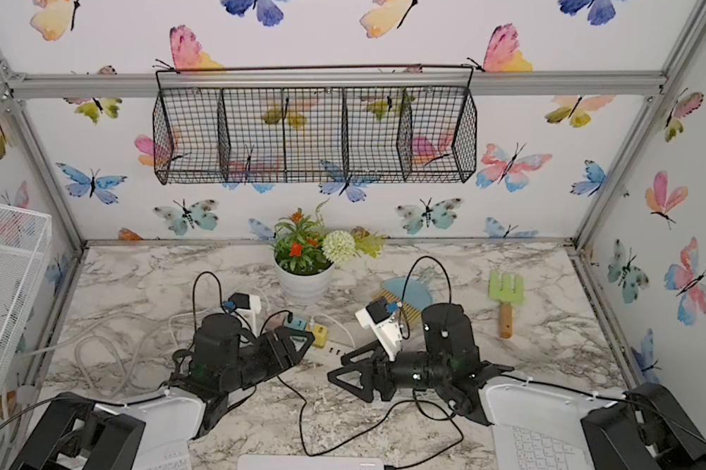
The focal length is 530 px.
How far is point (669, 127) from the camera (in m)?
0.983
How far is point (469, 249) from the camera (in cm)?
122.7
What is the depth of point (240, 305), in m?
0.857
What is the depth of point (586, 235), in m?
1.228
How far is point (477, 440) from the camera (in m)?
0.930
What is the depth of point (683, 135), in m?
0.952
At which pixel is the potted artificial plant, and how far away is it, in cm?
(305, 256), 100.6 cm
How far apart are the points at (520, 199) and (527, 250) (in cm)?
12.3
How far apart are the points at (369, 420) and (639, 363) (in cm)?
58.2
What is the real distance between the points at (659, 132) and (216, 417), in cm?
96.6
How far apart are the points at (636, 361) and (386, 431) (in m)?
0.563
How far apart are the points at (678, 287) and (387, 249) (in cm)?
56.0
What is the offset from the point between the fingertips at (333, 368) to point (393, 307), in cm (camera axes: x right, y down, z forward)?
8.6, -10.1, -6.7
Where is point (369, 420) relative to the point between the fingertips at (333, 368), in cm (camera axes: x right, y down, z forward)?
6.9, 10.6, 9.7
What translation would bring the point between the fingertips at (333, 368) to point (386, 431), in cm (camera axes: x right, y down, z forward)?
9.7, 12.3, 8.2
